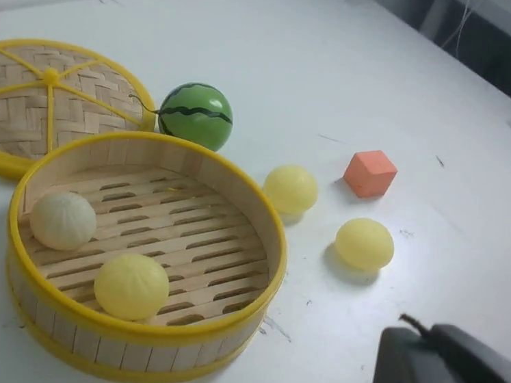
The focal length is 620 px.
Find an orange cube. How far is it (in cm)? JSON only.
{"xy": [371, 171], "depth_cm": 62.3}
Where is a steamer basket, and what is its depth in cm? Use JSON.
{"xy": [186, 214], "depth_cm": 53.4}
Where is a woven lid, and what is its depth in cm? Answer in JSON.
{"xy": [31, 94], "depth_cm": 59.0}
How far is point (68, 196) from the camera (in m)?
0.472
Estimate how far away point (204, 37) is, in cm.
81.4
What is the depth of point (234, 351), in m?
0.458
